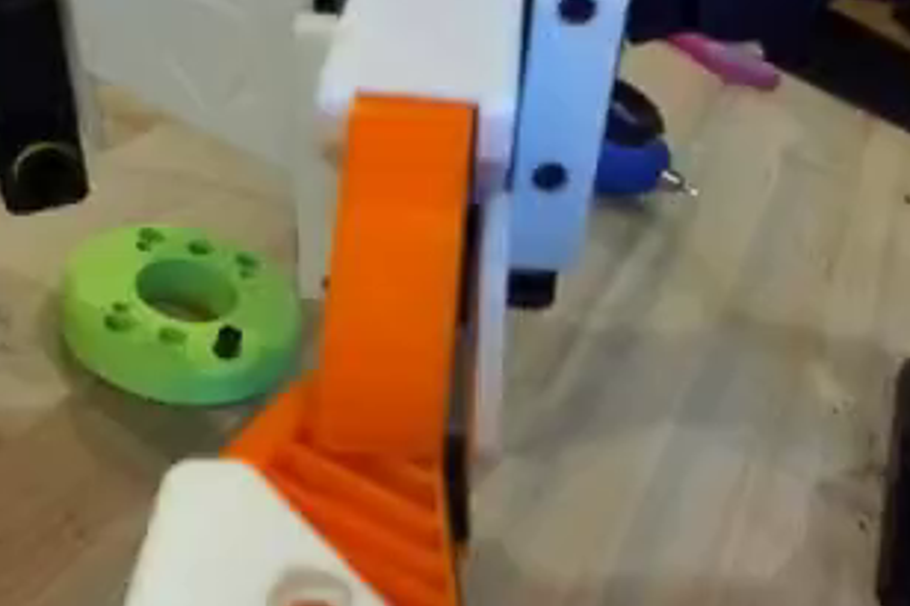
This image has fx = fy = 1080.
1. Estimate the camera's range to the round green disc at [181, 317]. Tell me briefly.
The range from the camera to the round green disc at [181, 317] is 41.6 centimeters.
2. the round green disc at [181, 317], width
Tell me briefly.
For the round green disc at [181, 317], the width is 8.5 centimeters.
